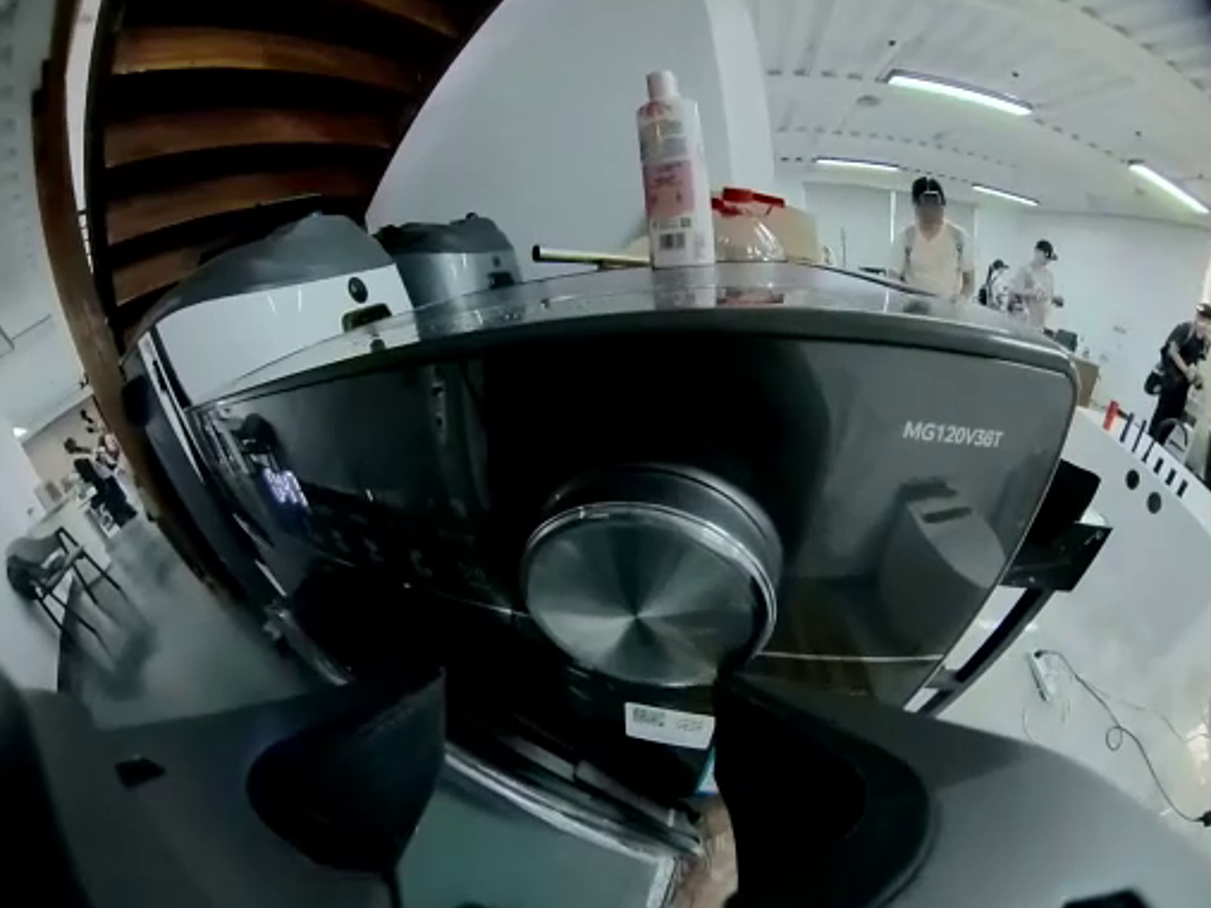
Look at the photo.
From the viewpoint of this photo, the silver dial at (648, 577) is 7.7 centimetres away.
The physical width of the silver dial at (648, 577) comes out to 5.8 centimetres.
